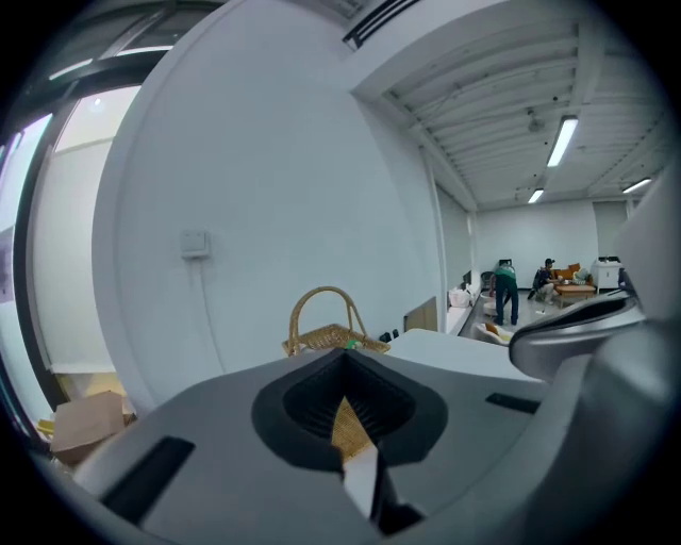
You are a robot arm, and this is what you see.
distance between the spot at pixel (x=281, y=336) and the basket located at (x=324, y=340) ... 9.7 inches
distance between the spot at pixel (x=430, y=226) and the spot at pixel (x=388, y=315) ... 41.7 inches
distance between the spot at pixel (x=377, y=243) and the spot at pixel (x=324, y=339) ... 25.7 inches
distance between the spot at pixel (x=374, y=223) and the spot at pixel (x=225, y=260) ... 29.6 inches
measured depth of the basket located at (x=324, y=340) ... 15.5 inches
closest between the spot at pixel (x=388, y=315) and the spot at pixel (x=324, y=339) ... the spot at pixel (x=324, y=339)
